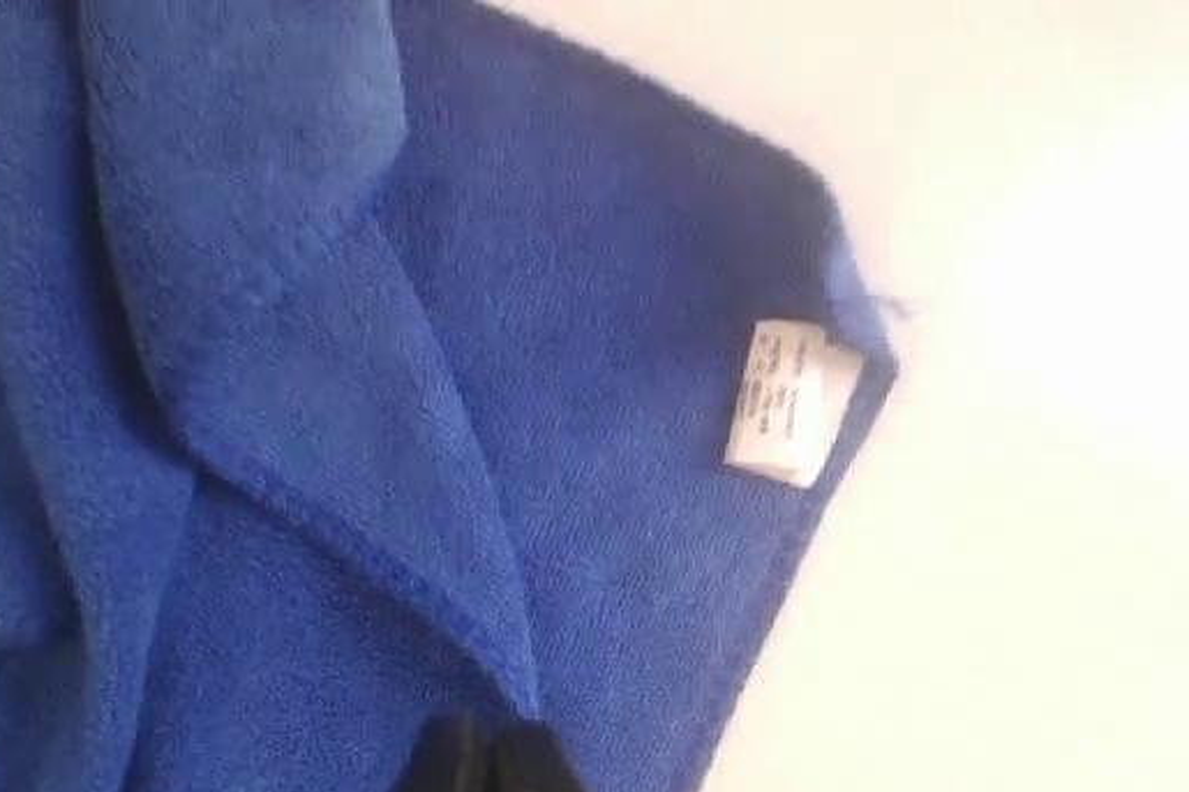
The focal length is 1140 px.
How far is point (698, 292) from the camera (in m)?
0.207
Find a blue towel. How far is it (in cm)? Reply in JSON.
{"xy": [243, 370], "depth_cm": 19.6}
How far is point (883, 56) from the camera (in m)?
0.205
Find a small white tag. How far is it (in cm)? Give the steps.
Location: (797, 386)
Edges: (771, 478), (814, 325)
Size in pixels = √((814 − 771)² + (478 − 325)²) = 159 px
Real size ≈ 2.9 cm
Depth = focal length × real size / size in pixels = 1140 × 2.9 / 159 = 20.8 cm
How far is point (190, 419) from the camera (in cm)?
19.3
